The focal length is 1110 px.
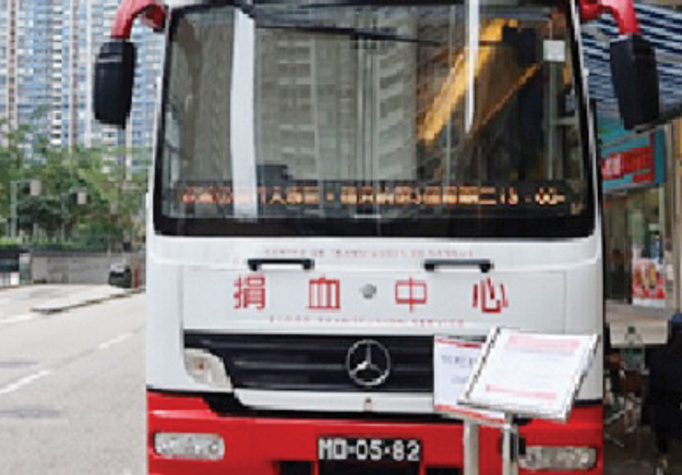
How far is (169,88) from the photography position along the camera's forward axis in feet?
20.0

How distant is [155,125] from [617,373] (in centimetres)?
590

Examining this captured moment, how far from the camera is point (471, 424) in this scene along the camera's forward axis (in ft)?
14.7

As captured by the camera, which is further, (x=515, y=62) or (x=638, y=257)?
(x=638, y=257)

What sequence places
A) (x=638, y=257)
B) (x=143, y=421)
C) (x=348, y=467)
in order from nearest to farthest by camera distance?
(x=348, y=467) < (x=143, y=421) < (x=638, y=257)

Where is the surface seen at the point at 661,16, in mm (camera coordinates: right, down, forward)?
(2497, -1737, 8953)

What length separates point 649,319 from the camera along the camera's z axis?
1037 inches

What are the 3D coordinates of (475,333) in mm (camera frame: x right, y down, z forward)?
(658, 471, 5672)

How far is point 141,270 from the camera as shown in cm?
5765

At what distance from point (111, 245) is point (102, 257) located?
10855 mm

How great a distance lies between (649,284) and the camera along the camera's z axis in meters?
30.0

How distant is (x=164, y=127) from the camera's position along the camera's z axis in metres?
6.08

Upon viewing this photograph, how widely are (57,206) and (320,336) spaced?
64.1m

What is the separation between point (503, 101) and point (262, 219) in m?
1.40

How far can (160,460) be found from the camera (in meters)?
5.79

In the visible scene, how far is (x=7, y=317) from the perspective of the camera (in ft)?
92.2

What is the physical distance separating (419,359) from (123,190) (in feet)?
242

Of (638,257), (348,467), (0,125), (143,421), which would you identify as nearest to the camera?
(348,467)

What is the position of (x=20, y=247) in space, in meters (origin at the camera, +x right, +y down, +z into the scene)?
(-17.18, 0.57, 58.19)

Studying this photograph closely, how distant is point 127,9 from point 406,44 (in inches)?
62.9

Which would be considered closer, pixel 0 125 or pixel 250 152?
pixel 250 152

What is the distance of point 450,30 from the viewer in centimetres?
599
